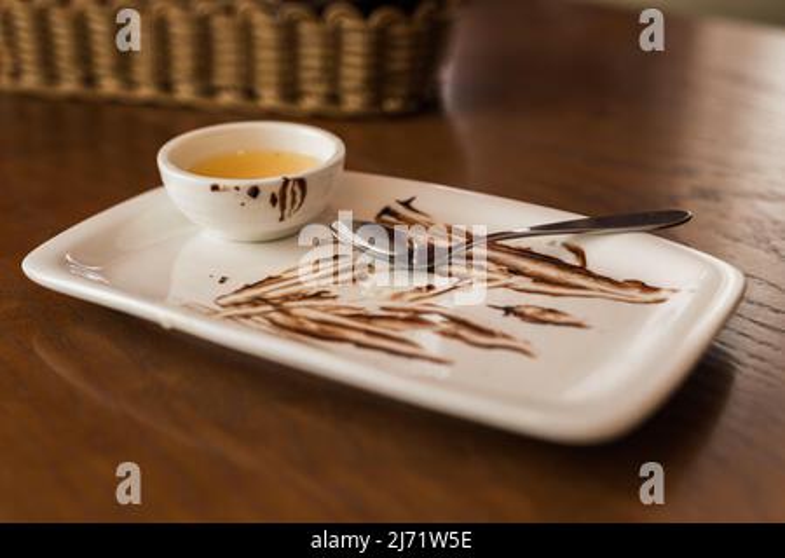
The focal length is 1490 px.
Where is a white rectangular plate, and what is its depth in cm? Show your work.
Location: (442, 346)
Edges: (28, 257), (703, 346)
Apparent size = sqrt((703 - 28)^2 + (346 - 257)^2) = 681 px
Actual size: about 22.6 cm
Distance from the camera = focal length * actual size / apparent size = 1490 * 22.6 / 681 = 49.4 cm
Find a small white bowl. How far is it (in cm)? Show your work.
Location: (252, 192)
Edges: (164, 182), (339, 175)
Apparent size = sqrt((339 - 164)^2 + (182 - 175)^2) = 175 px
Actual size: about 6.5 cm
Distance from the camera = focal length * actual size / apparent size = 1490 * 6.5 / 175 = 55.3 cm
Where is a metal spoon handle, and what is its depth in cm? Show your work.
Location: (600, 224)
Edges: (485, 238), (691, 215)
Apparent size = sqrt((691 - 485)^2 + (238 - 215)^2) = 207 px
Actual size: about 7.6 cm
Distance from the camera = focal length * actual size / apparent size = 1490 * 7.6 / 207 = 54.7 cm
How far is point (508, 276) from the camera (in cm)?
53.5
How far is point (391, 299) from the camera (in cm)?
52.2
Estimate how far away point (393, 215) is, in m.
0.590
